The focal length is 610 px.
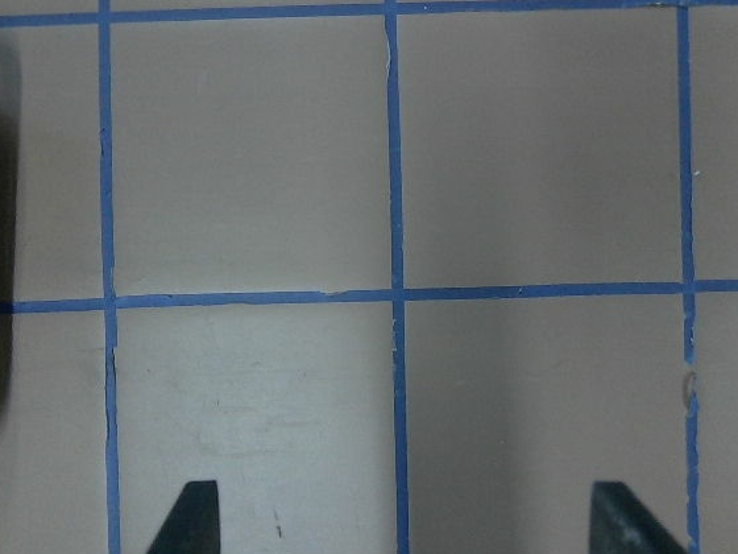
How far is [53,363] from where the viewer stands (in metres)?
0.498

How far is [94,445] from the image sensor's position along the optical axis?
1.636ft

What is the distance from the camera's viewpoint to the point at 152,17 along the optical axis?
0.503m

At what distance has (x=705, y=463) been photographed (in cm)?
51.1

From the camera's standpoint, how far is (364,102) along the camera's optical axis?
50.6cm

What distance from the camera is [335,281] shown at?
0.505 metres

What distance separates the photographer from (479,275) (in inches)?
19.98

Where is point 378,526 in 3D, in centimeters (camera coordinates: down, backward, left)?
(20.6, -50.4, -0.8)

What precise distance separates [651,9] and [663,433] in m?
0.351

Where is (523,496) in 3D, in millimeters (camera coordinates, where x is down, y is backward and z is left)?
(181, -507, -127)

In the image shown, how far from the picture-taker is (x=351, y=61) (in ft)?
1.661

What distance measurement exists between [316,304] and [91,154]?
0.224 meters

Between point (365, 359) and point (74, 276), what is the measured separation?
25.1 centimetres

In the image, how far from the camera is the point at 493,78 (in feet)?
1.669

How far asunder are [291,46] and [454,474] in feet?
1.239

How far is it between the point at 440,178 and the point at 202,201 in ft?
0.650

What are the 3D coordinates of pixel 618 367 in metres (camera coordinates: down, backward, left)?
(0.074, -0.510, -0.206)

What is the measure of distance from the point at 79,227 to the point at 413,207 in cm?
27.6
